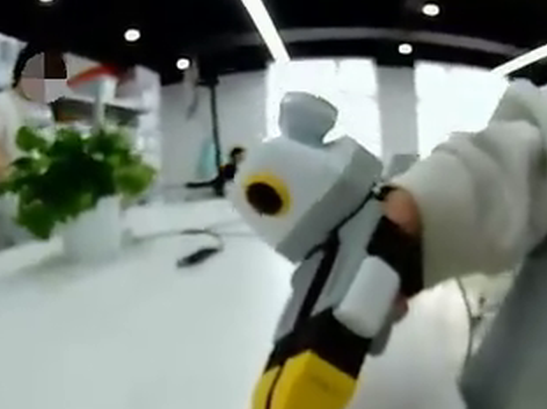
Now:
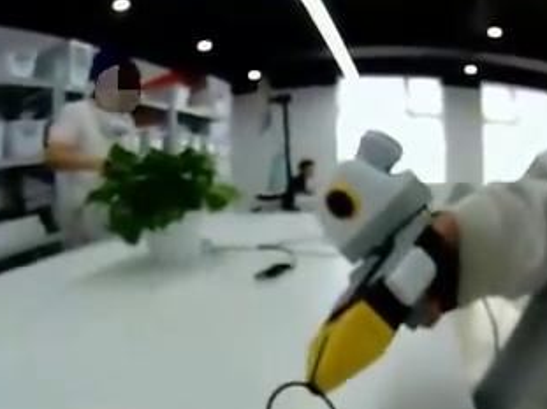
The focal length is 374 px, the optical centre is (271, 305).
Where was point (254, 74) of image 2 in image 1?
[182, 63]
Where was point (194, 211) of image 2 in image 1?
[109, 197]
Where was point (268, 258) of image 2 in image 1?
[193, 244]
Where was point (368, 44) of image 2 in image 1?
[300, 27]
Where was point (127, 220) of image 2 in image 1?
[38, 212]
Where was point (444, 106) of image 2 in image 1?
[377, 87]
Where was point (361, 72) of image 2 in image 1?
[292, 56]
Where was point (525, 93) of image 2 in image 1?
[461, 72]
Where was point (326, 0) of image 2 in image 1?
out of view
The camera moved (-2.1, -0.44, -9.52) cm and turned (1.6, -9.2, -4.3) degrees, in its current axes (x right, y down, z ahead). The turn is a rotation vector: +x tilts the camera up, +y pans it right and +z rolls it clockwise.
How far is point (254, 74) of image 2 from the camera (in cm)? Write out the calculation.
Match in image 1: (182, 63)
Lens distortion: too large to triangulate
Estimated depth: about 470.6 cm
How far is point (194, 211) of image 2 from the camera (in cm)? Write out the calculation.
Match in image 1: (109, 197)
Lens distortion: too large to triangulate
Estimated depth: about 84.3 cm
